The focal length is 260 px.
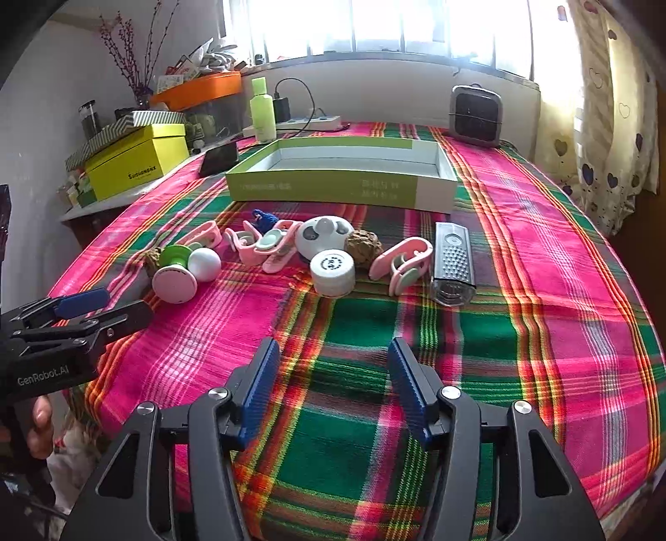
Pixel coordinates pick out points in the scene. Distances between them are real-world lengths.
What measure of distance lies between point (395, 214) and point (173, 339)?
0.209 metres

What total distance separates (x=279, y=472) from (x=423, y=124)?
81.2cm

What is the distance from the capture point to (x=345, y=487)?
0.081 m

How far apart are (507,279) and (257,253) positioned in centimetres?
18.2

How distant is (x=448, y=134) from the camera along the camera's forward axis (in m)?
0.497

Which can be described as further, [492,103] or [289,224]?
[492,103]

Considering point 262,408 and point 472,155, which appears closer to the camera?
point 262,408

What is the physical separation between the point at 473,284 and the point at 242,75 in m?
0.891

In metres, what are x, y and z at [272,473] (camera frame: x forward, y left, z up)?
(0.087, 0.026, -0.085)

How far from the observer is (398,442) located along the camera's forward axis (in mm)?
94

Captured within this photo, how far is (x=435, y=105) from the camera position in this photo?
0.568 meters

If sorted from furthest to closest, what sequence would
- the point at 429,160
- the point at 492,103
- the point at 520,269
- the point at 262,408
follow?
the point at 492,103 → the point at 429,160 → the point at 520,269 → the point at 262,408

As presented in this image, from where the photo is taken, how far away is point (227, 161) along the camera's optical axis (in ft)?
1.285

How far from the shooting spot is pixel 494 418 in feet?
0.202

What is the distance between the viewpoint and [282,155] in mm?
363

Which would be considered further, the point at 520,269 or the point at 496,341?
the point at 520,269

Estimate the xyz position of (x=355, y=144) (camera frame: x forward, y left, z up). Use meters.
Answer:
(0.330, -0.034, 0.193)

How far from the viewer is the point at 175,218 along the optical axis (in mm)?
271

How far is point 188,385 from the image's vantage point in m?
0.119

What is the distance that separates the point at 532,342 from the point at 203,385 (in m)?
0.193

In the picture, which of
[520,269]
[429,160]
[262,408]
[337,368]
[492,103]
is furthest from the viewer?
[492,103]

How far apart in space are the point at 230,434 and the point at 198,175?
1.485 ft

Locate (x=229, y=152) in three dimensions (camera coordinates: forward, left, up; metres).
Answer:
(0.429, 0.198, 0.249)
